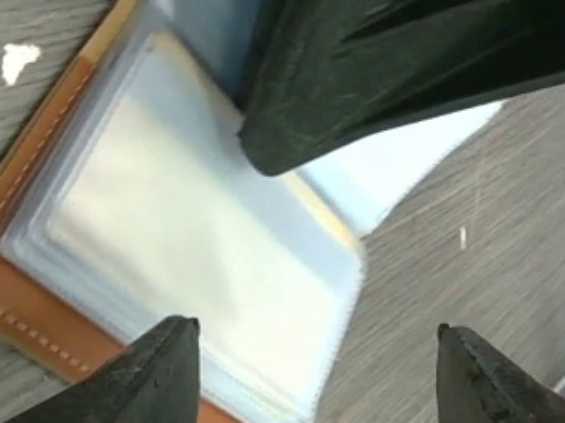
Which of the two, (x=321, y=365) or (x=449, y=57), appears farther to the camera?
(x=321, y=365)

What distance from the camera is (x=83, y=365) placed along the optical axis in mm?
168

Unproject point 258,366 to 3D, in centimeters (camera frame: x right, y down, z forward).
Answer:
(-0.6, 3.8, 19.3)

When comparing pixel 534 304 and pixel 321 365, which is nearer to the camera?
pixel 321 365

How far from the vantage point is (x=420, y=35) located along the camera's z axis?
0.17 metres

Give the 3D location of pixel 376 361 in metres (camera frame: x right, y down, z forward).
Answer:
(0.031, 0.049, 0.257)

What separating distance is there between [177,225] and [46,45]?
0.05 meters

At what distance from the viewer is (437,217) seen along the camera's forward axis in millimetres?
284

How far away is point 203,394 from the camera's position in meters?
0.19

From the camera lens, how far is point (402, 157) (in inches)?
8.90

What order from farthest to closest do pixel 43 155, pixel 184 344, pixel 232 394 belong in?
pixel 232 394, pixel 43 155, pixel 184 344

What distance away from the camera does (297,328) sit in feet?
0.66

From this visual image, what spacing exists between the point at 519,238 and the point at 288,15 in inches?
8.05

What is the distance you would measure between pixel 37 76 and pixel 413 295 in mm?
152

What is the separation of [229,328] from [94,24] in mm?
74

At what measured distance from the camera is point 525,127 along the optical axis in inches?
13.26

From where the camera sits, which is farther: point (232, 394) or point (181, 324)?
point (232, 394)

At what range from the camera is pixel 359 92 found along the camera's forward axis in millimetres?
173

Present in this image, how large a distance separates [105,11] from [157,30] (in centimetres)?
1.3

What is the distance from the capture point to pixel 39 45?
168 mm

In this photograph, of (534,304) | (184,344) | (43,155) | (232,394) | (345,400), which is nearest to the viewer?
(184,344)

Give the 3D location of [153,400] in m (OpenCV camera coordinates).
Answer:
(-0.017, 0.026, 0.109)
